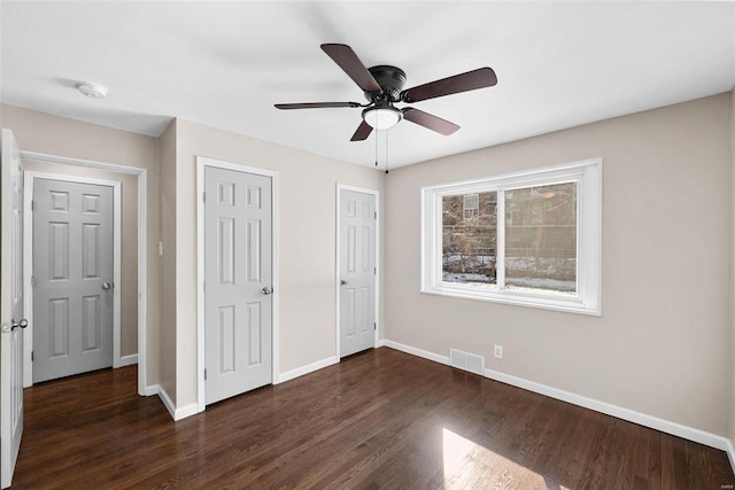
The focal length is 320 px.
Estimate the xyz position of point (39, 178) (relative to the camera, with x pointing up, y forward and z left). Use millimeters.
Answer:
(657, 3133, 3233)

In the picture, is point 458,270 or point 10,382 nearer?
point 10,382

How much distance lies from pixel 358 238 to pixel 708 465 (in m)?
3.41

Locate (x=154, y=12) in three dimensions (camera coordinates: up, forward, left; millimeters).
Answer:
(1030, 1404, 942)

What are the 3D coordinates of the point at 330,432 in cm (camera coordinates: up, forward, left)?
(-141, 239, 28)

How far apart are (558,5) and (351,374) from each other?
3350mm

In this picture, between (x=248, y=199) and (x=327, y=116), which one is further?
(x=248, y=199)

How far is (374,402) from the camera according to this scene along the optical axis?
112 inches

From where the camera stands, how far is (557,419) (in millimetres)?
2551

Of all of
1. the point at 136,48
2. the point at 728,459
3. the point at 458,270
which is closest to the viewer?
the point at 136,48

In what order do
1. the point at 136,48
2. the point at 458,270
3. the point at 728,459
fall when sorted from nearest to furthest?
the point at 136,48, the point at 728,459, the point at 458,270

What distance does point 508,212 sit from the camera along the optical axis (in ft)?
11.0

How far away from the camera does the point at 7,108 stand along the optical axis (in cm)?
228

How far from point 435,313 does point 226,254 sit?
2.42 meters

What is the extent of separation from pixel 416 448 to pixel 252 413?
1380 mm

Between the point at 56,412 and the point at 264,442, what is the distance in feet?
6.04

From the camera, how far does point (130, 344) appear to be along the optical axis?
12.0 feet

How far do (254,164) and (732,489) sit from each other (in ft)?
13.2

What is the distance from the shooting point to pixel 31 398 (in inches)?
111

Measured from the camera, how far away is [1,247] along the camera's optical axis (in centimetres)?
179

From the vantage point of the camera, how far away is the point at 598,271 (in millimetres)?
2654

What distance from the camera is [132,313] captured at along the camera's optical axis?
3674mm
